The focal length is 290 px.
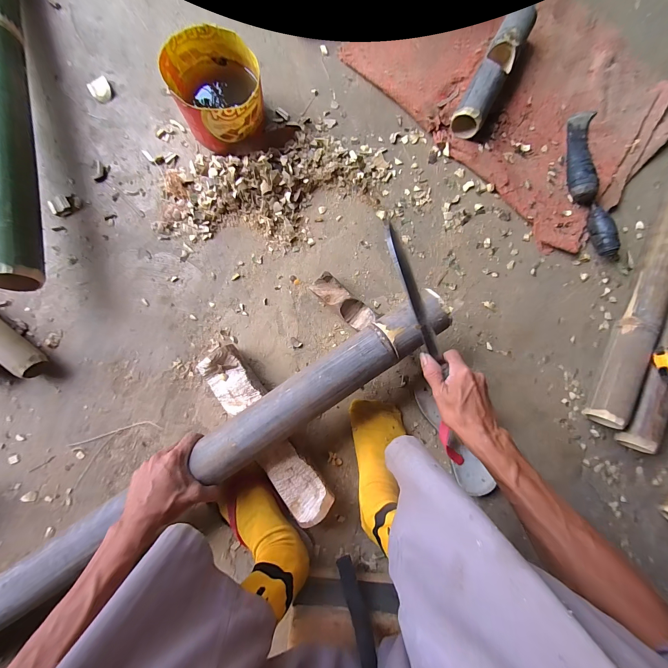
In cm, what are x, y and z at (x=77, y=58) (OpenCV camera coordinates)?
(-44.6, -47.9, 50.9)

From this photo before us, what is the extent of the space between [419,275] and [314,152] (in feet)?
0.973

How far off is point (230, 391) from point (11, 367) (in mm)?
337

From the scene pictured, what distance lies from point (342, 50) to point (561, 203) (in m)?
0.512

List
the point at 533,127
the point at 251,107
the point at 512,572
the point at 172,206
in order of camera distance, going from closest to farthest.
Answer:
the point at 512,572 → the point at 251,107 → the point at 172,206 → the point at 533,127

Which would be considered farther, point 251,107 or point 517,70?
point 517,70

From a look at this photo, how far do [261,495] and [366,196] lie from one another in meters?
0.552

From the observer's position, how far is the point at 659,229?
0.538m

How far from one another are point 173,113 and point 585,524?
0.828m

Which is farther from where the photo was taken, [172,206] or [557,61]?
[557,61]

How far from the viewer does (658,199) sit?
1.847ft

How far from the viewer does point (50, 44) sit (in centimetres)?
51.2

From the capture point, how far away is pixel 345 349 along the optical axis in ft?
1.388

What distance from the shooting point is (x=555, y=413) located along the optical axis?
538 millimetres

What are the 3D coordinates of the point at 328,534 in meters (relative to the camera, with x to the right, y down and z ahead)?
(-0.010, 0.345, 0.503)

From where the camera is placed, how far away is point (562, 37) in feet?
1.923

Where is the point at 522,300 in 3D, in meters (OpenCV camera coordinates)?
(0.359, -0.064, 0.555)

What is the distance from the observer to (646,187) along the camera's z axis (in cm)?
58.3

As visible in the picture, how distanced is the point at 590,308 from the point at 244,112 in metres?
0.709

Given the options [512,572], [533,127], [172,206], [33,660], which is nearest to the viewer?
[512,572]

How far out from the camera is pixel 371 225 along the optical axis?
0.552 m

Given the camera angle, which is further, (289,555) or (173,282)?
(173,282)

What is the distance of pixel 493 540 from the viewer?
0.183 m
